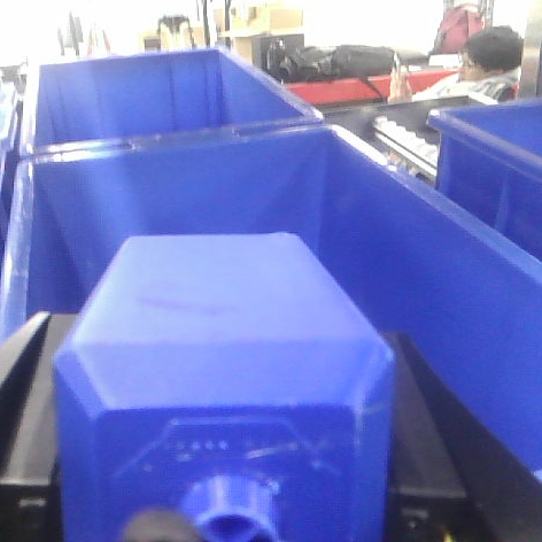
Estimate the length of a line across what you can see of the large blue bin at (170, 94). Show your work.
Actual size ≈ 35.3 cm
Opposite edges: (24, 111), (276, 82)
Size in pixels = sqrt((276 - 24)^2 + (111 - 82)^2) = 254 px
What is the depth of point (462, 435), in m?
0.083
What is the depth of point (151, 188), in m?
0.615
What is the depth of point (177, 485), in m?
0.069
